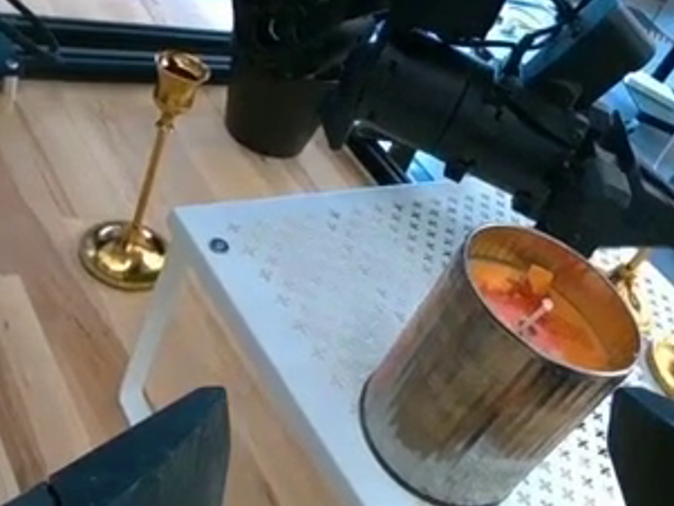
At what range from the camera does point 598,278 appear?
28.7 centimetres

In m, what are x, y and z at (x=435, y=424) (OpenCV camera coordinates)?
(0.037, 0.064, 0.265)

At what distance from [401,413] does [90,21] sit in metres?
0.59

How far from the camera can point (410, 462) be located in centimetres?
27.8

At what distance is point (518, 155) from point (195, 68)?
20.4 cm

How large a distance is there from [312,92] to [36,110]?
0.23m

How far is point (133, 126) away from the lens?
653mm

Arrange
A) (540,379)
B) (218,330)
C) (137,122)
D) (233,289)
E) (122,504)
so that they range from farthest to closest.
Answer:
1. (137,122)
2. (218,330)
3. (233,289)
4. (540,379)
5. (122,504)

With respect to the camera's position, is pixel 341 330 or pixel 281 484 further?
pixel 281 484

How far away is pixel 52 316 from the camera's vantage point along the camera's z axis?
0.47 meters

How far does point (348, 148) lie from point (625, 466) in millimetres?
684

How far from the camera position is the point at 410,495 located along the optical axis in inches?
11.06

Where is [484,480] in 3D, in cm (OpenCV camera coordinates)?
(5.7, 8.8, 27.4)

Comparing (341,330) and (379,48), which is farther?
(379,48)

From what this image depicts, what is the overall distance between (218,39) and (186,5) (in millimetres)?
92

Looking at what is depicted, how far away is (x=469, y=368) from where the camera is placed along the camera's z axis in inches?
9.77

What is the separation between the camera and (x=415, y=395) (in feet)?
0.89

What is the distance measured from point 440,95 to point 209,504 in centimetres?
30.7

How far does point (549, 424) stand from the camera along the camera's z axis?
0.25 m

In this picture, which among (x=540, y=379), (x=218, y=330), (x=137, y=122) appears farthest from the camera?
(x=137, y=122)

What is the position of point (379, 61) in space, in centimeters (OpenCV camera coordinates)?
(2.2, -9.6, 36.9)

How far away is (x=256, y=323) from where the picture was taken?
318 millimetres

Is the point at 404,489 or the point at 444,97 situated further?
the point at 444,97
